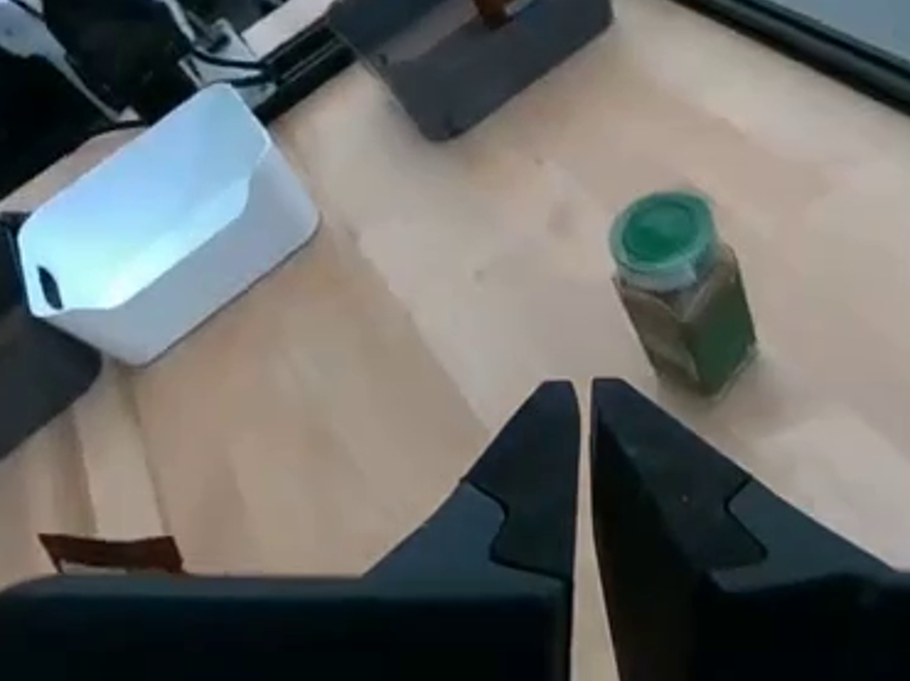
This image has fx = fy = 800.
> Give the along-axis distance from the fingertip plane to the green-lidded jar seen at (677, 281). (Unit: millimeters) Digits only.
205
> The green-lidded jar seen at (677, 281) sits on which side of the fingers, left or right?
right
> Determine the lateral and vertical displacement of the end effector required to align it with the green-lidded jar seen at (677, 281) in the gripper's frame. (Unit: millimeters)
60 right, 60 down
